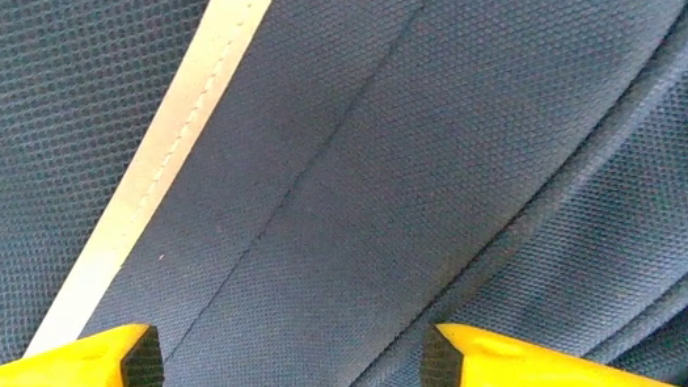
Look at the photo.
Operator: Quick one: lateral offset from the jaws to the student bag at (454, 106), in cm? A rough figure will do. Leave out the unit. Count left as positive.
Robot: -3
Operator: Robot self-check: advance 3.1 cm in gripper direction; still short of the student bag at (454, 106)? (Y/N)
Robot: N.
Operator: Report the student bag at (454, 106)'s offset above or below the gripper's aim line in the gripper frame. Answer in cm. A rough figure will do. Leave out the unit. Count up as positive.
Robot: 4
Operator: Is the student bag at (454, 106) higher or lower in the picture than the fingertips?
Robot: Higher.
